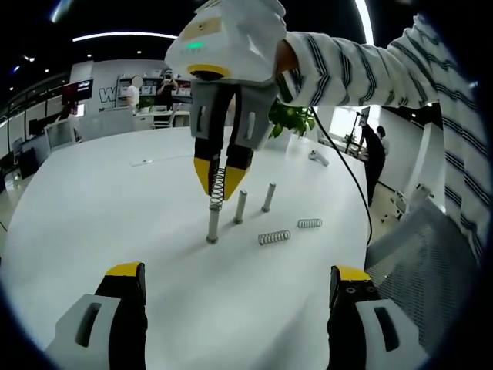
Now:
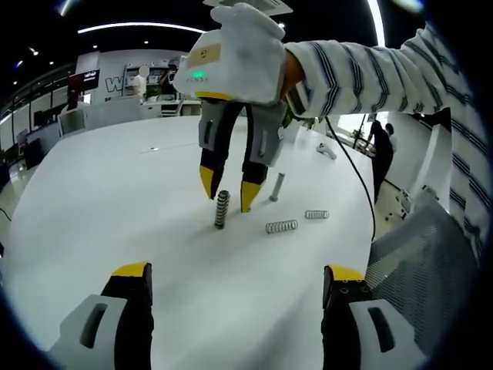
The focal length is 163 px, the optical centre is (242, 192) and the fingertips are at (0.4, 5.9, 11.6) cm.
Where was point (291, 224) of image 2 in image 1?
[284, 234]
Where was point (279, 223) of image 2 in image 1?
[271, 234]
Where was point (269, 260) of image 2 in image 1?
[263, 272]
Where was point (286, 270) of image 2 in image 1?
[284, 280]
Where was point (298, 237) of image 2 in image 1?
[292, 247]
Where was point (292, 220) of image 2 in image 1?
[284, 231]
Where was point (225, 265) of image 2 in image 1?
[219, 279]
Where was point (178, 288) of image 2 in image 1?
[174, 301]
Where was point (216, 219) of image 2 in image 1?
[210, 231]
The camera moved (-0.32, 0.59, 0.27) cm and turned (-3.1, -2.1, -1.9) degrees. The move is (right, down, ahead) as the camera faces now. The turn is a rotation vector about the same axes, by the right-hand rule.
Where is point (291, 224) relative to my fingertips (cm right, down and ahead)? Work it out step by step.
Match in image 1: (284, 234)
Lens distortion: small
Without the rotation = (284, 234) rotated by (3.1, 2.1, 1.9) degrees = (289, 227)
Parallax in y = 227 − 224 = 3 px, too small to triangulate
Depth ≈ 25.3 cm
Right of the camera ≈ 8.0 cm
Down from the camera ≈ 5.2 cm
From the fingertips = (right, down, depth) − fingertips = (8.0, 5.2, 25.3) − (0.4, 5.9, 11.6) = (7.6, -0.7, 13.7) cm
Between the fingers? no
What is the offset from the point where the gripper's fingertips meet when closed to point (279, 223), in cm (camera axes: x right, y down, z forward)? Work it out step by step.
Match in image 1: (271, 234)
Lens distortion: small
Without the rotation = (271, 234) rotated by (3.1, 2.1, 1.9) degrees = (276, 226)
Parallax in x = 276 − 279 = -3 px, too small to triangulate
Depth ≈ 24.8 cm
Right of the camera ≈ 5.8 cm
Down from the camera ≈ 4.9 cm
From the fingertips = (right, down, depth) − fingertips = (5.8, 4.9, 24.8) − (0.4, 5.9, 11.6) = (5.4, -1.0, 13.2) cm
Between the fingers? no
